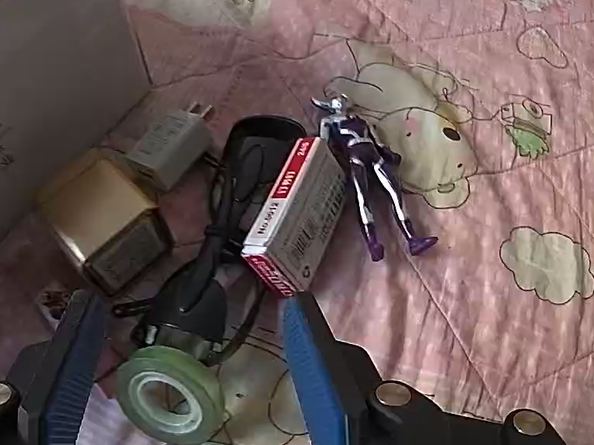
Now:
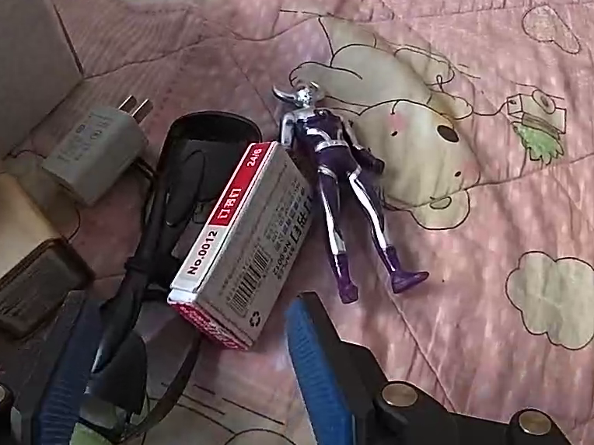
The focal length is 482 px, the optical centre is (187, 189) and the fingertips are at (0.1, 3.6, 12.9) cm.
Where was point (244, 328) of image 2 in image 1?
[298, 278]
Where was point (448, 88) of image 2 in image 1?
[453, 98]
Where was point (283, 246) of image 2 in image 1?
[326, 218]
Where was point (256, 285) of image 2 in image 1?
[307, 245]
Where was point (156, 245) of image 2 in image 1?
[228, 216]
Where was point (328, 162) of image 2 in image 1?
[358, 155]
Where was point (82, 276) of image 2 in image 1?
[165, 244]
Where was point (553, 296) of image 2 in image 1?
[540, 262]
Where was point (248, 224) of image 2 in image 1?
[301, 197]
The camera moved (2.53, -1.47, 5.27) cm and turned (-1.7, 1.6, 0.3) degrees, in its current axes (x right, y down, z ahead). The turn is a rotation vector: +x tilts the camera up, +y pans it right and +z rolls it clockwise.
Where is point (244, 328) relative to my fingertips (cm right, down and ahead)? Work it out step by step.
Same point in image 1: (298, 278)
Lens distortion: small
Corrected for the turn = (298, 278) rotated by (1.7, -1.6, -0.3) degrees = (284, 262)
Shift in y = 262 - 328 = -66 px
Pixels from centre = 262 - 189 = 73 px
Depth = (focal length · move down - pixels from centre · move ahead) / shift = (482 · (-1.47) - 73 · 5.27) / (-66) = (-708.54 - 384.71) / (-66) = -1093.25 / (-66) = 16.6 cm
Right of the camera ≈ 2.0 cm
Down from the camera ≈ 5.0 cm
From the fingertips = (right, down, depth) - fingertips = (2.0, 5.0, 16.6) - (0.1, 3.6, 12.9) = (1.9, 1.4, 3.7) cm
Between the fingers? no
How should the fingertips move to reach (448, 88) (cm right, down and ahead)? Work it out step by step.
Same point in image 1: (453, 98)
Lens distortion: too large to triangulate
Depth ≈ 21.5 cm
Right of the camera ≈ 13.3 cm
Down from the camera ≈ -5.1 cm
From the fingertips = (right, down, depth) - fingertips = (13.3, -5.1, 21.5) - (0.1, 3.6, 12.9) = (13.2, -8.7, 8.6) cm
Between the fingers? no
